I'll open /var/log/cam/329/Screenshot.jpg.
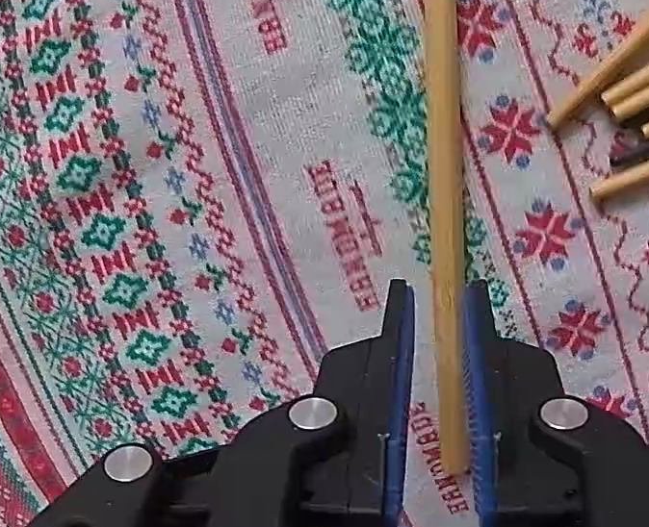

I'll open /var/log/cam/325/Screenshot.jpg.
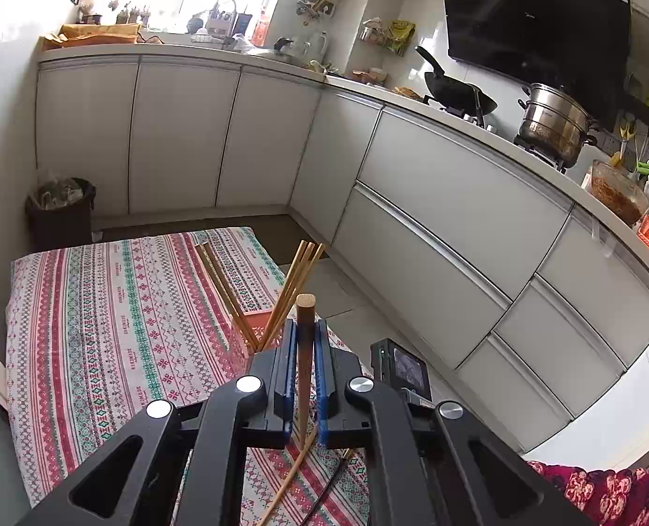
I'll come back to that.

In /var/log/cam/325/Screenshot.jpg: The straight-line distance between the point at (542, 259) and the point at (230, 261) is 76.8 cm.
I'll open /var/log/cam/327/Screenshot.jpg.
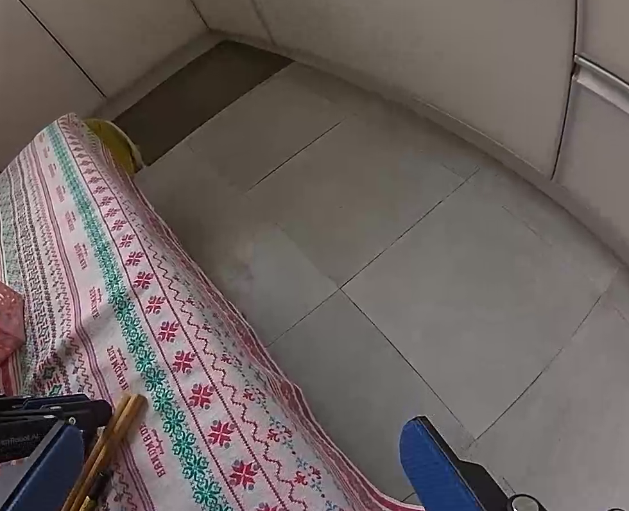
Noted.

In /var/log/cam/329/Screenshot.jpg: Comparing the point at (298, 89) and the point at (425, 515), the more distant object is the point at (425, 515).
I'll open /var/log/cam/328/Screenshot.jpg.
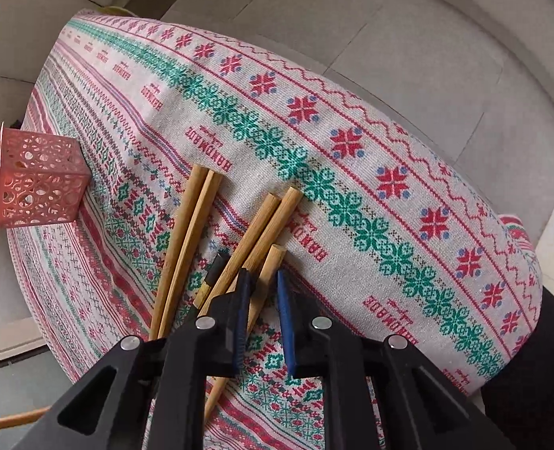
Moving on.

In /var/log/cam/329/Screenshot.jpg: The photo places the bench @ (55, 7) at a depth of 16.0 cm.
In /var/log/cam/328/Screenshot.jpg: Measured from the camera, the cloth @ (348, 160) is 10.8 cm away.
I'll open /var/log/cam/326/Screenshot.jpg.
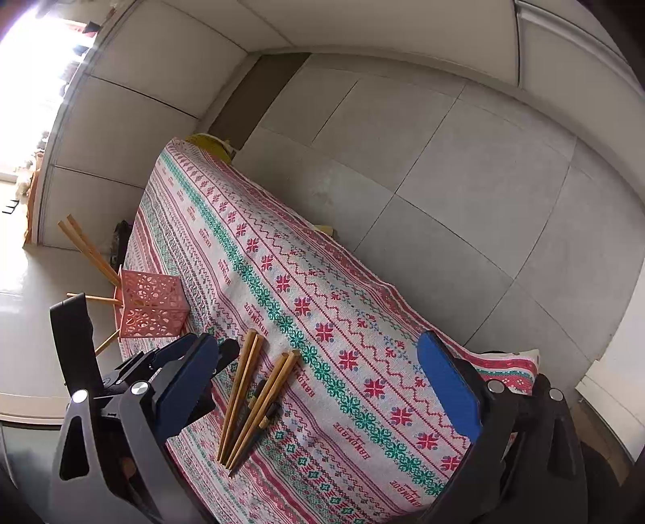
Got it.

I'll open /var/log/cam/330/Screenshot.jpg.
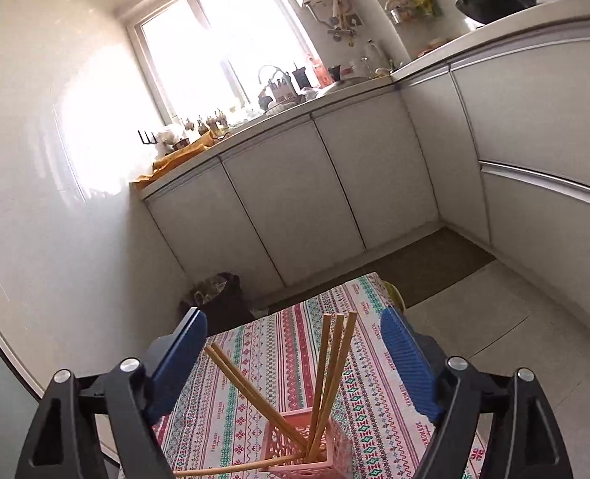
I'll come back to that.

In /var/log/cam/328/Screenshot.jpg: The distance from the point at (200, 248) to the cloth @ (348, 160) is 9.5 cm.
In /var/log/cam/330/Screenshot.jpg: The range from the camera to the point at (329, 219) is 108.8 cm.
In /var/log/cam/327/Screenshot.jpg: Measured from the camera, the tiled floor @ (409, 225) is 61.9 cm away.
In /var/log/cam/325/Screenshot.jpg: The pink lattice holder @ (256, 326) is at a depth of 39.7 cm.
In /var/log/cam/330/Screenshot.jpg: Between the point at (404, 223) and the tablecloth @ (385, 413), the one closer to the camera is the tablecloth @ (385, 413).
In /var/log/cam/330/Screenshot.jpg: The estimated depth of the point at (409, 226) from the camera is 112.3 cm.
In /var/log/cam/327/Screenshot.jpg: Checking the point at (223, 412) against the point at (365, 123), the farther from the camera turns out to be the point at (365, 123).
